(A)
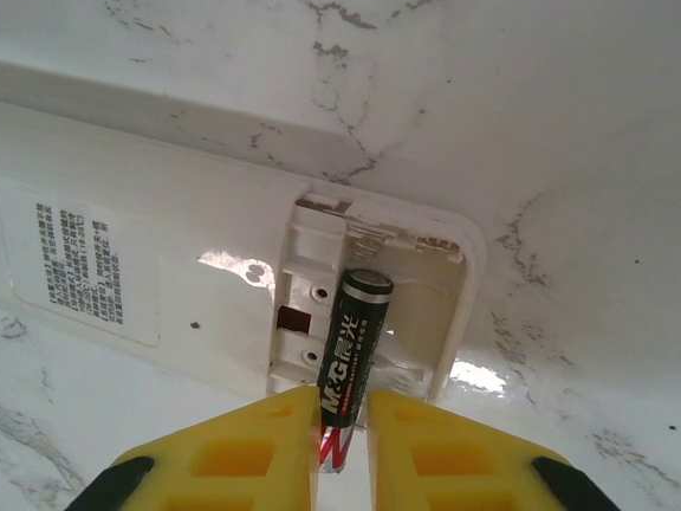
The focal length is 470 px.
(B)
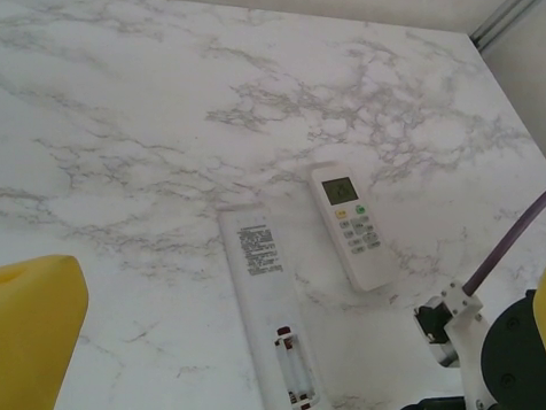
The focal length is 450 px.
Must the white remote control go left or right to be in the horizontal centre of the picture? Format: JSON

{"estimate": "left"}

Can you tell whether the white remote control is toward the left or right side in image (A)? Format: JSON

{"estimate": "left"}

